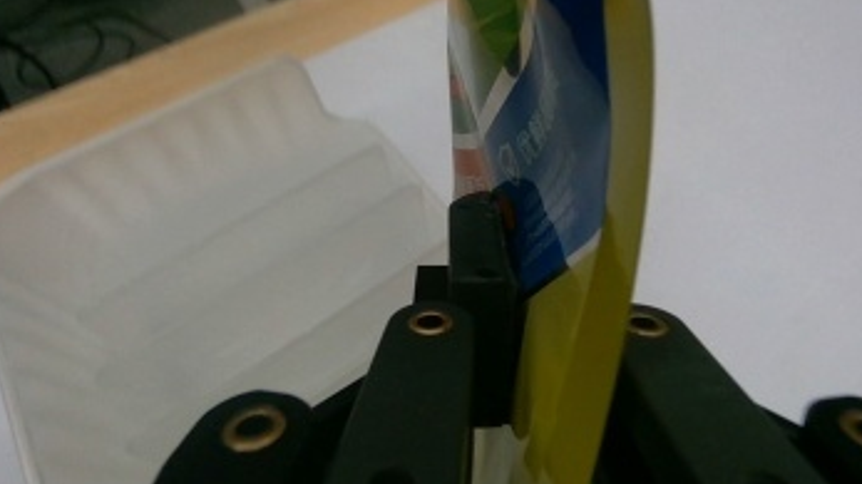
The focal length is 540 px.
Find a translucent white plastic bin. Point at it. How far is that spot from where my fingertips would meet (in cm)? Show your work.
Where the fingertips would meet: pixel (498, 244), depth: about 11.4 cm
Translucent white plastic bin: pixel (195, 256), depth: about 22.6 cm
Ahead = object depth - fingertip depth = 22.6 - 11.4 = 11.2 cm
Right of the fingertips: about -11.8 cm
Down from the fingertips: about 1.3 cm
Total distance = sqrt(ahead^2 + right^2 + down^2) = sqrt(11.2^2 + (-11.8)^2 + 1.3^2) = 16.3 cm
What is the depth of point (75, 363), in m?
0.171
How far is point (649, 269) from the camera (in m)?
0.257
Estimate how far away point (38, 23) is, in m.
1.385
